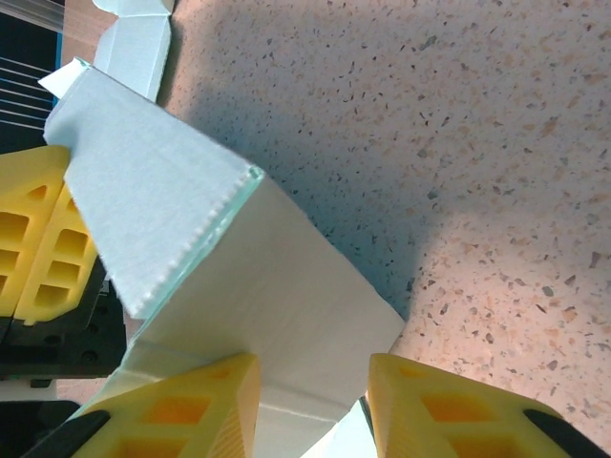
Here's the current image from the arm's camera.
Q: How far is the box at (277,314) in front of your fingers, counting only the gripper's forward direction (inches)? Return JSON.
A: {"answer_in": 0.3}
